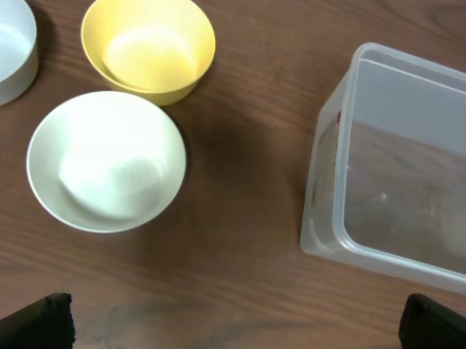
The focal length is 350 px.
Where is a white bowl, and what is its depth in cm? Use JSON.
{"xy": [106, 151], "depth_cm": 31.3}
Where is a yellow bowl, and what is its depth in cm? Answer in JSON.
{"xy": [148, 38], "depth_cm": 36.0}
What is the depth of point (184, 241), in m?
0.310
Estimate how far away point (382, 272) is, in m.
0.337
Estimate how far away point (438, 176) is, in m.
0.391
